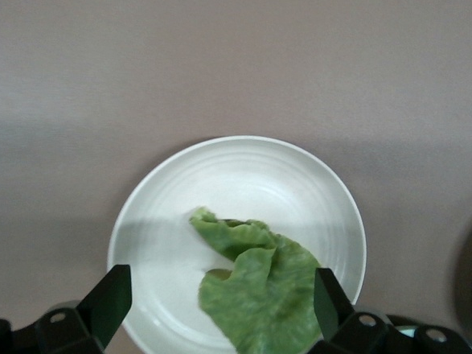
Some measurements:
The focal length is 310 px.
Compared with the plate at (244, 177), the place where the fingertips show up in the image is lower.
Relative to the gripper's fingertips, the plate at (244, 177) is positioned 1.2 centimeters right, 4.4 centimeters up and 9.1 centimeters forward.
